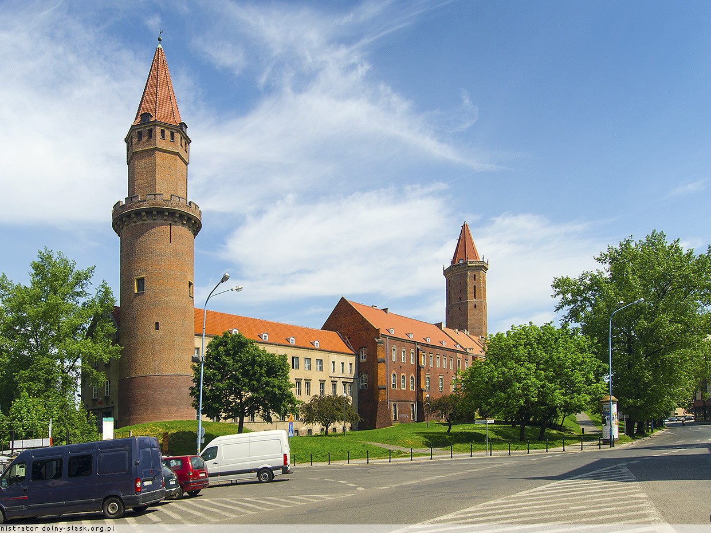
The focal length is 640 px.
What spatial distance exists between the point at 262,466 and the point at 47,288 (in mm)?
32199

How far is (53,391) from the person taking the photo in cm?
4678

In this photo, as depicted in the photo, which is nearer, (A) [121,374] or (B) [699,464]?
(B) [699,464]

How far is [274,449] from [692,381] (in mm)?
47204

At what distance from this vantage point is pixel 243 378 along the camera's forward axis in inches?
1742

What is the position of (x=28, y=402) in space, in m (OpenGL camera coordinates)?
(-21.42, -8.89, -41.43)

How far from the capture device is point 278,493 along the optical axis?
21981 millimetres

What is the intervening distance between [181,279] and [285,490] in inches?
1329

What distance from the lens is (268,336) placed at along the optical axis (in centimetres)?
6721

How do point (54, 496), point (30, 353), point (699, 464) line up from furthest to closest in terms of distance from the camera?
point (30, 353)
point (699, 464)
point (54, 496)

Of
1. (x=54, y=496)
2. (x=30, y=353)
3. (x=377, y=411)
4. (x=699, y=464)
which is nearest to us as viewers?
(x=54, y=496)

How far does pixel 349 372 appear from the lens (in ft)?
249

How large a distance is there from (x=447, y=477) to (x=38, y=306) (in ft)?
124

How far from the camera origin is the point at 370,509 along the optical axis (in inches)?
634

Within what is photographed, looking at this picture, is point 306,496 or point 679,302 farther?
point 679,302

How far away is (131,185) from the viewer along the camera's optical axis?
54926 mm

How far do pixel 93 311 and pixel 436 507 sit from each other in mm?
42697

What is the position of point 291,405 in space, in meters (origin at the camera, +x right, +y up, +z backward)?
(-4.70, -10.14, -46.76)

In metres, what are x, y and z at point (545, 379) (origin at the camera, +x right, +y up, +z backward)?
(14.24, -8.47, -48.50)

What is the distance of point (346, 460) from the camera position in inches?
1583

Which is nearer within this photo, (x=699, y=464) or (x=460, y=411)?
(x=699, y=464)

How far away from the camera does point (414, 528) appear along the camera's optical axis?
12732 millimetres

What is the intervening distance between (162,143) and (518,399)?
117 ft
